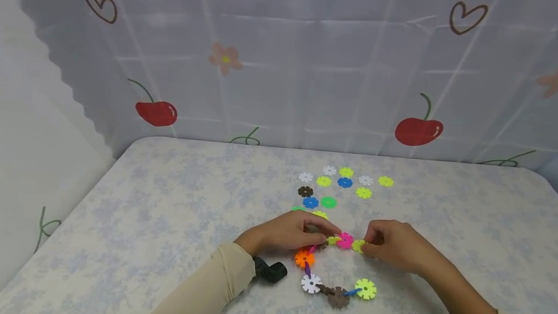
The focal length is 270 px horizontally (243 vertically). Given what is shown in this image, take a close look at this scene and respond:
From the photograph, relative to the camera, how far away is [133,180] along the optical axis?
612mm

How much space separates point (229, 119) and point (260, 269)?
40.3 cm

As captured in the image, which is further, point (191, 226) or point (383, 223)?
point (191, 226)

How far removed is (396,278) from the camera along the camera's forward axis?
1.421 feet

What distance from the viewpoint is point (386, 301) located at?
406 mm

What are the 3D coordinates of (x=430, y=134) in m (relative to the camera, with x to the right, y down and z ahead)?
(0.341, -0.055, 0.626)

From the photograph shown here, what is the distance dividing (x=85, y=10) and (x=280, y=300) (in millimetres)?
648

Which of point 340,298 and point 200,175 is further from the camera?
point 200,175

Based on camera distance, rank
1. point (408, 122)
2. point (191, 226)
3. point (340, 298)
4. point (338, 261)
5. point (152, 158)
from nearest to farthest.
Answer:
point (340, 298), point (338, 261), point (191, 226), point (408, 122), point (152, 158)

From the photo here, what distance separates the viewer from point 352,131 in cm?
64.5

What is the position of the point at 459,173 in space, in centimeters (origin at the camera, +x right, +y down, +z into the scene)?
(40.5, 4.2, 61.6)

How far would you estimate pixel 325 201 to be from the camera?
1.863ft

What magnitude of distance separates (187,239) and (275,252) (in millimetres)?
167

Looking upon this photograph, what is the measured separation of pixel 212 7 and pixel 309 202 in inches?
17.26

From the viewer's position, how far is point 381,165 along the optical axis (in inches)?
25.38

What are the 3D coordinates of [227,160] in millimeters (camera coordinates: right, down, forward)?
(-127, 11, 666)

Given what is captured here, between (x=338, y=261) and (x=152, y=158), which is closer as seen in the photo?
(x=338, y=261)

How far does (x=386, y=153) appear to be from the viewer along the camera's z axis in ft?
2.206

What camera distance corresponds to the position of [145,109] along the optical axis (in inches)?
26.29

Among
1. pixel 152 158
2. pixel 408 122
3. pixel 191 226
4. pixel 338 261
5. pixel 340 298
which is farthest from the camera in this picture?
pixel 152 158

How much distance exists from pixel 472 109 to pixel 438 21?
8.55 inches

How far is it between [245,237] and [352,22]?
431 millimetres

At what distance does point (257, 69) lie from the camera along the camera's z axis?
1.859ft
